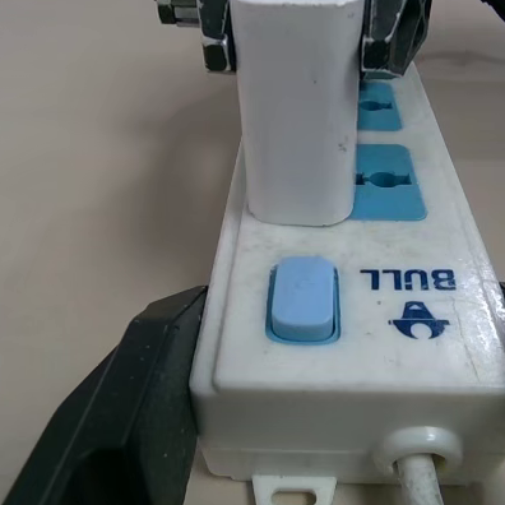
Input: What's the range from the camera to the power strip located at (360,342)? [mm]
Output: Its depth is about 87mm.
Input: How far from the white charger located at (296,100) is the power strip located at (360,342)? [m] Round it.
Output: Around 0.04m.
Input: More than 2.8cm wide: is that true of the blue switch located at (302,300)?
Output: no
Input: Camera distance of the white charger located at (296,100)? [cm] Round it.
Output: Looks like 9cm.
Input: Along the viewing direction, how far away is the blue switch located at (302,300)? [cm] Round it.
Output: It's 9cm away.
